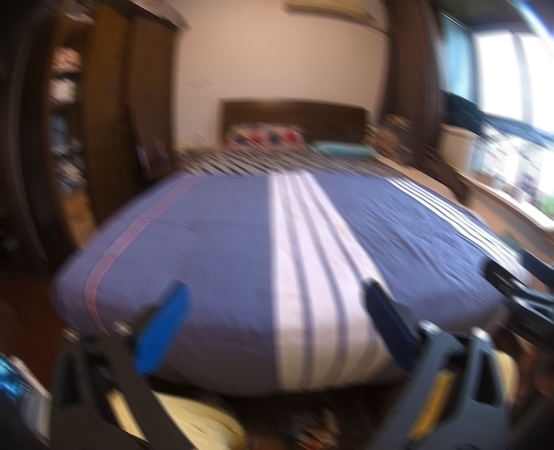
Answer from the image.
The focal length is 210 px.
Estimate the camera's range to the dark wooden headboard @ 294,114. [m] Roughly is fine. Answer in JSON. {"result_m": 1.9}
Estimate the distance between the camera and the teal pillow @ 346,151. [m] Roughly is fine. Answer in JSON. {"result_m": 1.6}
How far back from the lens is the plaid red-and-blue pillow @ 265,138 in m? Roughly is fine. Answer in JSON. {"result_m": 1.6}
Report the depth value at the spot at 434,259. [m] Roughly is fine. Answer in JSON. {"result_m": 0.4}
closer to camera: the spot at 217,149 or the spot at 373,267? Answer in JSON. {"result": "spot at 373,267"}
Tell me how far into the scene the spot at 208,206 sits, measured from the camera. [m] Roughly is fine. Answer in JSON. {"result_m": 0.7}
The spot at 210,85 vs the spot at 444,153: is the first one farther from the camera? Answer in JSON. {"result": true}
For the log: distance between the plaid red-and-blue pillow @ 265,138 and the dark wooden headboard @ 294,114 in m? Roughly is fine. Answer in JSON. {"result_m": 0.5}
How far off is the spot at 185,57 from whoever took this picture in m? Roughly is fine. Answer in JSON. {"result_m": 1.6}
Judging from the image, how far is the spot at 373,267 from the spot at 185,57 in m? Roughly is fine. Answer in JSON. {"result_m": 2.5}
